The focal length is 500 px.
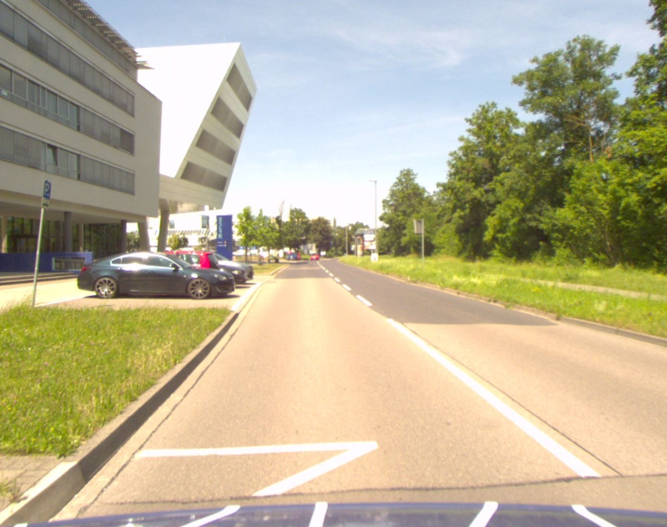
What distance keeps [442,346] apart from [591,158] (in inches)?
1343

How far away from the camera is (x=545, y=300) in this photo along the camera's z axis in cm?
1278

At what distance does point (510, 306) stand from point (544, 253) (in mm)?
28407

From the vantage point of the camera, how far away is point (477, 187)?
51461mm

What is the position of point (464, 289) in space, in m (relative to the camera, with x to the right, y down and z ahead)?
(4.63, 0.92, 17.99)

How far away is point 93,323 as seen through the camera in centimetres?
984

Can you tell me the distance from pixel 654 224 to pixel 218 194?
52515 mm

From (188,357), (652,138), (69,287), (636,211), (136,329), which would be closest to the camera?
(188,357)

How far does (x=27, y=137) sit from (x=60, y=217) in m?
11.9

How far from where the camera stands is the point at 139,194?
41.9 m

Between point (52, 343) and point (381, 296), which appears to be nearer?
point (52, 343)

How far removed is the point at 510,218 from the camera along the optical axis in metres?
44.4

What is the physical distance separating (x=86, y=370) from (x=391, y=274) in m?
26.8

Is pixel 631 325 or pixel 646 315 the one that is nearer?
pixel 631 325

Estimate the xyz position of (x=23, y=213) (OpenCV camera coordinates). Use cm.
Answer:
(-2160, -346, 3422)

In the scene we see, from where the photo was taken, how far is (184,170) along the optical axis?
2201 inches

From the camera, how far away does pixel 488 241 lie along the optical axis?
5137cm

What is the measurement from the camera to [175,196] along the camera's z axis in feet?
186

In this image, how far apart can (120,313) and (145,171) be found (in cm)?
3493

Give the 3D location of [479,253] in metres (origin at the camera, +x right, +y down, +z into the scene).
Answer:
(16.12, -1.17, 56.30)

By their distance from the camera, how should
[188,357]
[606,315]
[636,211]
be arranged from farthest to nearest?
1. [636,211]
2. [606,315]
3. [188,357]

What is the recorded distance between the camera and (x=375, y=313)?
12346mm

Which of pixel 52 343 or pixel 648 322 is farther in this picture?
pixel 648 322
